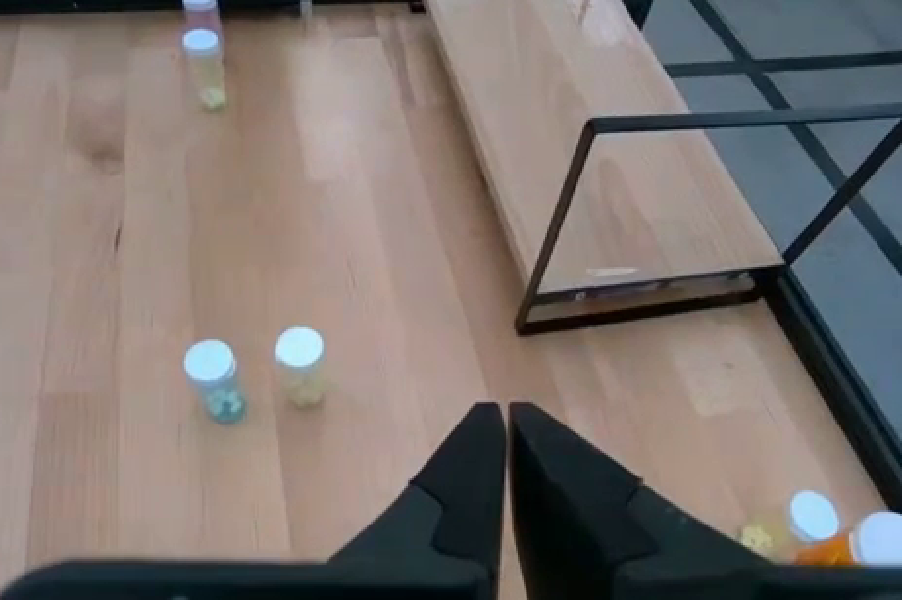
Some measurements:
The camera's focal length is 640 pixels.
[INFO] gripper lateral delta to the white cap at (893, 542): Right by 23.4 cm.
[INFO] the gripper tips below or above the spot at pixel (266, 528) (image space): Above.
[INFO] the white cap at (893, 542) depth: 33.6 cm.
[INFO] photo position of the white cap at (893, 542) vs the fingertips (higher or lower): Lower.
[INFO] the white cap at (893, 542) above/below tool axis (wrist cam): Down by 16.9 cm.
